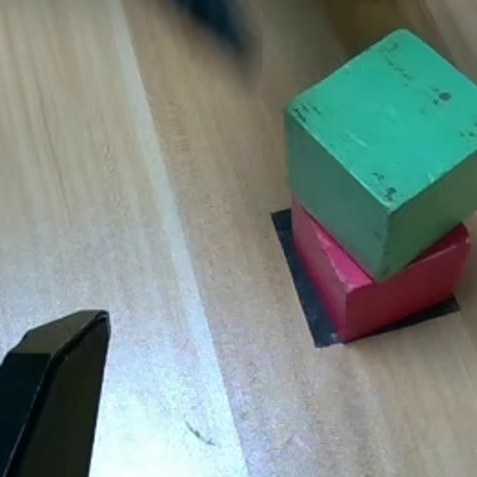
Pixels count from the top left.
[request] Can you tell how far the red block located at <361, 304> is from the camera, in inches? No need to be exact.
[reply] 8
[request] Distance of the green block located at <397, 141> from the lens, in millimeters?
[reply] 172
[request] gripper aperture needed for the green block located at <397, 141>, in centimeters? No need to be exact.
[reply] 5
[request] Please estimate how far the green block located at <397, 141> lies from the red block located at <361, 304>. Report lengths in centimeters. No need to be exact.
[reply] 6
